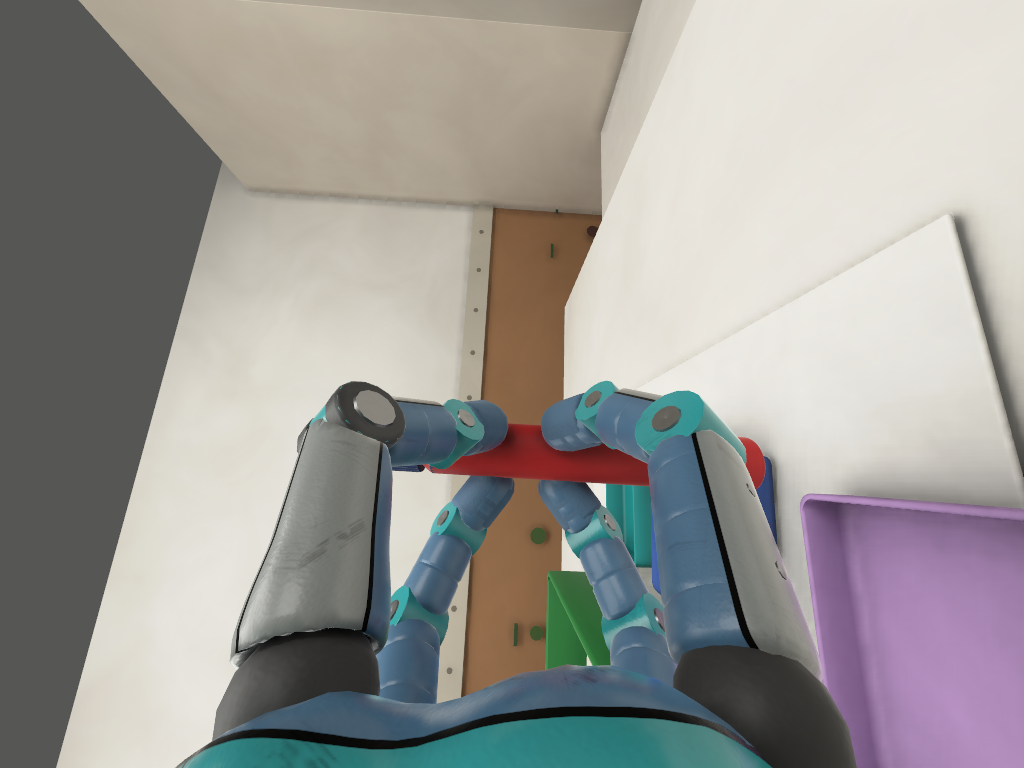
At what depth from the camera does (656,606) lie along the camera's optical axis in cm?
10.2

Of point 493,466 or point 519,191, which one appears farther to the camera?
point 519,191

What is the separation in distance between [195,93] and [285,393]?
1.036 metres

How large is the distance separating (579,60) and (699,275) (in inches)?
42.93

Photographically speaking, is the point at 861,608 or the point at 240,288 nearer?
the point at 861,608

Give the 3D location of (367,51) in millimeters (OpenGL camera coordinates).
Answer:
(-420, 966, -1047)

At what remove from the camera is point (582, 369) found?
2.687 feet

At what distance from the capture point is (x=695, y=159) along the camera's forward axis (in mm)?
363

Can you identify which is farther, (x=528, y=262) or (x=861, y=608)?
(x=528, y=262)

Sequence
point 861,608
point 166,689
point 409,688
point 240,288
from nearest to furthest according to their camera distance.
point 409,688 < point 861,608 < point 166,689 < point 240,288

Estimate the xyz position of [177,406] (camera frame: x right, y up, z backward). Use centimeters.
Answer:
(-129.3, -8.7, -139.2)

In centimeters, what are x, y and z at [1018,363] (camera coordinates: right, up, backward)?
(18.1, 0.7, -12.8)

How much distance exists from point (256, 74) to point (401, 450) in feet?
5.350

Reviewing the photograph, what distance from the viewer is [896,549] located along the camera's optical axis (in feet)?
0.509

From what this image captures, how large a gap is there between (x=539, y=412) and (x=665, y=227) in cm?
106.8

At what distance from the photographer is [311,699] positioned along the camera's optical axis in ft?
0.112

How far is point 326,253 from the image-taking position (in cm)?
156.5

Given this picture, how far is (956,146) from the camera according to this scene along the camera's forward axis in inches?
5.89

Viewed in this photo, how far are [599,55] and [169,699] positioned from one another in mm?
2408

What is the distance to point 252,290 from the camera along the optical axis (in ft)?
4.962

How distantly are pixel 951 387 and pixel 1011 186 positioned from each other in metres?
0.075

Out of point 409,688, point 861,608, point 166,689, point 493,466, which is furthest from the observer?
point 166,689

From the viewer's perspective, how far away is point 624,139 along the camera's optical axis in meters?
0.990
